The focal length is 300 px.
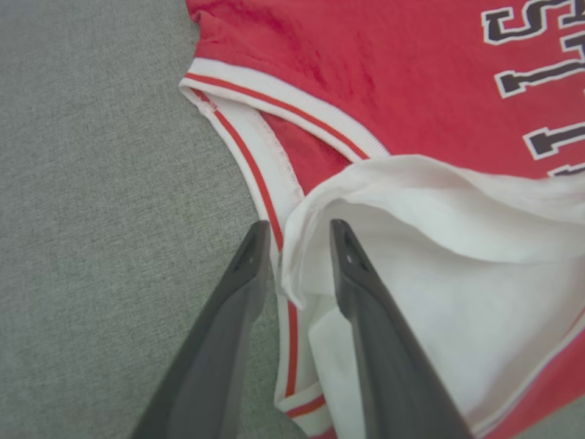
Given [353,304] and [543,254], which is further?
[543,254]

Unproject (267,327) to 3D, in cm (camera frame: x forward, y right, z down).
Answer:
(12.7, -1.0, 4.6)

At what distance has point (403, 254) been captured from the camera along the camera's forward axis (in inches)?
4.97

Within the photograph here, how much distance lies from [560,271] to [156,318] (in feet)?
0.57

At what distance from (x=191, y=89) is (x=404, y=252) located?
129 millimetres

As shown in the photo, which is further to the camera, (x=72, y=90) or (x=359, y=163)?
(x=72, y=90)

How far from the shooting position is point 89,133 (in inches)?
5.84

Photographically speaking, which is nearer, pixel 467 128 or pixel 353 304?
pixel 353 304

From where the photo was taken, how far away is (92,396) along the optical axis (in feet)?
0.41

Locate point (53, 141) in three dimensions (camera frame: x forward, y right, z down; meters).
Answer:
(0.149, -0.125, -0.041)

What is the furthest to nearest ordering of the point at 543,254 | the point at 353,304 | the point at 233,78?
the point at 233,78 > the point at 543,254 > the point at 353,304

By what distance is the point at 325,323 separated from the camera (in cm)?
12.5

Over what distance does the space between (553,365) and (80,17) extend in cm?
30.3

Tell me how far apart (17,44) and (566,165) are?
0.31m

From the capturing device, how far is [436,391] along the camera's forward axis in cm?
5.5

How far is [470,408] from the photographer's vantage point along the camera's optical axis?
0.12 meters

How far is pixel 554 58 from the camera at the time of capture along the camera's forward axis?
0.14 m

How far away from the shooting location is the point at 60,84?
0.16 metres

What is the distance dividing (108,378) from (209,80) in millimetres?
142

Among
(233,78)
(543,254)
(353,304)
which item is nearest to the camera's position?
(353,304)

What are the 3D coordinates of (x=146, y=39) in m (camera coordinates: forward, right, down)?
(0.160, -0.082, -0.102)

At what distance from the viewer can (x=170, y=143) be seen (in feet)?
0.47

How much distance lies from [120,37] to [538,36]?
0.23 m
